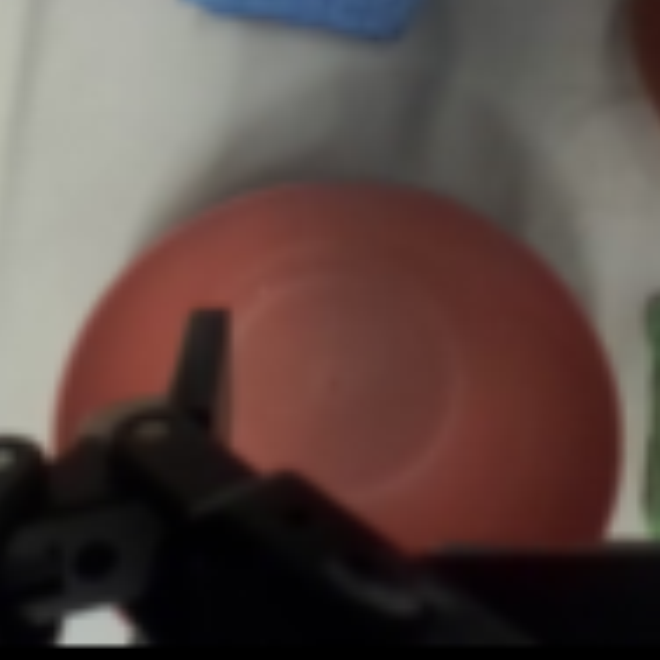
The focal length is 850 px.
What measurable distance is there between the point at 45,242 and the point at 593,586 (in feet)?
0.88

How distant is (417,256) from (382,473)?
90 mm

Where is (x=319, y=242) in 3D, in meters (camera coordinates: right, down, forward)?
(-0.004, -0.031, 0.299)

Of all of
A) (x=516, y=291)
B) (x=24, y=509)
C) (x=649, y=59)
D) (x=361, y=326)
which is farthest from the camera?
(x=361, y=326)

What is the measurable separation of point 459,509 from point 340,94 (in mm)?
158

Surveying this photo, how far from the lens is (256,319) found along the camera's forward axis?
31.8cm

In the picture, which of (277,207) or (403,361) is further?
(403,361)

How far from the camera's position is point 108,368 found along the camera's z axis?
0.28 m

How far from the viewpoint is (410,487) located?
0.34m

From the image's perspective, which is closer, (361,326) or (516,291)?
(516,291)

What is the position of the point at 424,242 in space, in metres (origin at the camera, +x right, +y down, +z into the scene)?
(0.032, -0.030, 0.288)

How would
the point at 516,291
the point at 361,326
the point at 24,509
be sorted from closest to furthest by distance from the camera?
the point at 24,509
the point at 516,291
the point at 361,326

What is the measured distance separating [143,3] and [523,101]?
0.14m

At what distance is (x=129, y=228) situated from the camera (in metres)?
0.31

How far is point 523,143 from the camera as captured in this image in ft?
0.98

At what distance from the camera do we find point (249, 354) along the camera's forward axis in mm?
323

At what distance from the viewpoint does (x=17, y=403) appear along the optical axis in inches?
13.09

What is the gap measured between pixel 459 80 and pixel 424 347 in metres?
0.10

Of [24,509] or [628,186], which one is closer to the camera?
[24,509]

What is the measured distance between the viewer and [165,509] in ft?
0.33

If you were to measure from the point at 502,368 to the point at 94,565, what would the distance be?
226 millimetres

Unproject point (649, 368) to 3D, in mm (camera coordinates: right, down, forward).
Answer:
(119, 14, 324)

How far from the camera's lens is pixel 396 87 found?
0.963ft
